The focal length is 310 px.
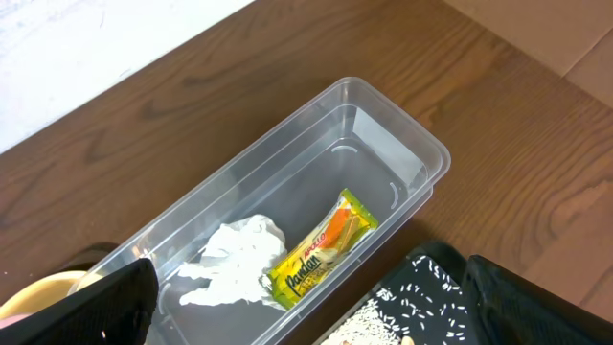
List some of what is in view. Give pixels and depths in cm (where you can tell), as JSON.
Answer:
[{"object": "clear tub", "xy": [402, 124]}, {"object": "napkin", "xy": [235, 254], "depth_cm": 32.0}]

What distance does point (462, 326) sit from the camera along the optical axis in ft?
0.993

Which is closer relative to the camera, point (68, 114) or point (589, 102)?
point (589, 102)

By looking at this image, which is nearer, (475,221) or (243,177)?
(243,177)

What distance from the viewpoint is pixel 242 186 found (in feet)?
1.045

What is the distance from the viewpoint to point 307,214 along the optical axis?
359mm

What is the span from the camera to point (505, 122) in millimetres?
391

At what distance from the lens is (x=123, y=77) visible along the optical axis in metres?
0.464

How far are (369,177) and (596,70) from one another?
344mm

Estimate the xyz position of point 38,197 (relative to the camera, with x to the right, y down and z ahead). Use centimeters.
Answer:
(-34.2, 3.5, 39.7)

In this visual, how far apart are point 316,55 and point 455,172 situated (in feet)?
0.828

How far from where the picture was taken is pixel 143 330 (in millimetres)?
88

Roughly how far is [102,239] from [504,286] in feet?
1.363

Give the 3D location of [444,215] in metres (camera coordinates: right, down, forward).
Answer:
(0.160, 0.050, 0.350)

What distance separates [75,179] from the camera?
1.327ft

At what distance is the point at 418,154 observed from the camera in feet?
0.978

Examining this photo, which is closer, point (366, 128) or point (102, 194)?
point (366, 128)

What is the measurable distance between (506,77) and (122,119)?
1.755ft
